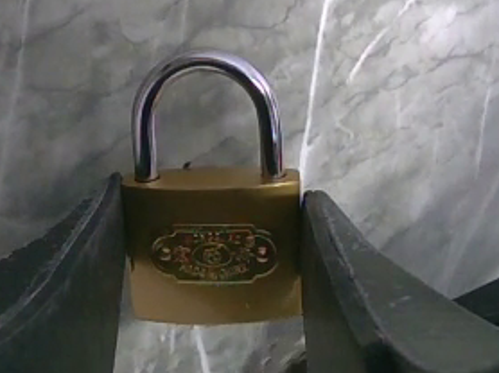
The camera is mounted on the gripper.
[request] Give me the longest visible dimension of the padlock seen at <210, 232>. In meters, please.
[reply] About 0.058 metres
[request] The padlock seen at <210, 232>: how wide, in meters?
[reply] About 0.035 metres
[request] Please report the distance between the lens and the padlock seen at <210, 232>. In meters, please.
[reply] About 0.142 metres
